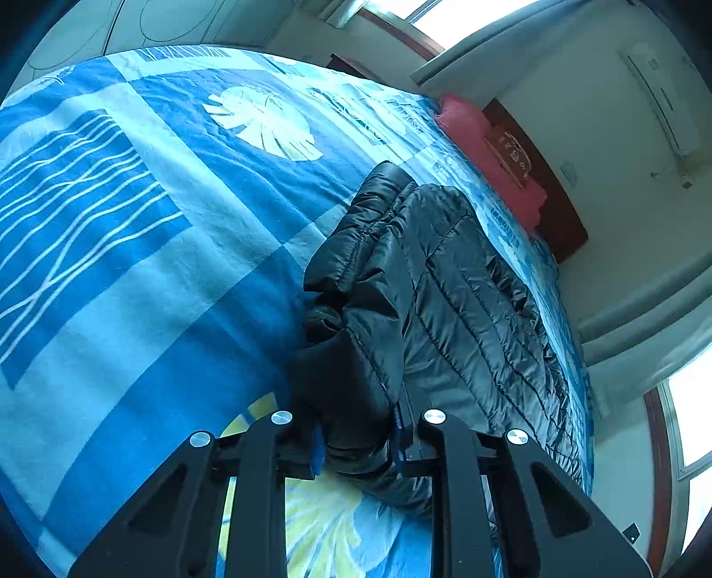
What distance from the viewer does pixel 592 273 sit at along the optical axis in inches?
45.91

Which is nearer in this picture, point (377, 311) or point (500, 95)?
point (377, 311)

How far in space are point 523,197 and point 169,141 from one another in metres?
1.491

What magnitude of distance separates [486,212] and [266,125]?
675 millimetres

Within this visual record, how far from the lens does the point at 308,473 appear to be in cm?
6.3

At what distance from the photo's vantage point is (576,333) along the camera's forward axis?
95.6 cm

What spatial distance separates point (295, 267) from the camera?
0.550 ft

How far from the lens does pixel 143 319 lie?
9.6 cm

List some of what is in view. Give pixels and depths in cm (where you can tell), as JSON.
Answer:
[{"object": "blue patterned bedspread", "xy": [156, 276], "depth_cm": 10.8}, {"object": "black puffer jacket", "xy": [445, 285]}]

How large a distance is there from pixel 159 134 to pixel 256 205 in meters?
0.101

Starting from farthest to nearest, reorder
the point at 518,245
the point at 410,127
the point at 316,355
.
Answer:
the point at 518,245, the point at 410,127, the point at 316,355

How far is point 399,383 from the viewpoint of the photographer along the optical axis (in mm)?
97

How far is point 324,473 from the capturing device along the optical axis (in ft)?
0.387

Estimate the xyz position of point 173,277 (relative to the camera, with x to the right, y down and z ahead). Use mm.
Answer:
(-92, -10, 114)

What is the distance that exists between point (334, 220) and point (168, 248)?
0.129m

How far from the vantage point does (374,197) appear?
0.177m

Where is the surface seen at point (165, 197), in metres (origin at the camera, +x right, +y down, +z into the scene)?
(-0.113, -0.059, 0.124)

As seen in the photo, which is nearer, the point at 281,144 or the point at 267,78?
the point at 281,144
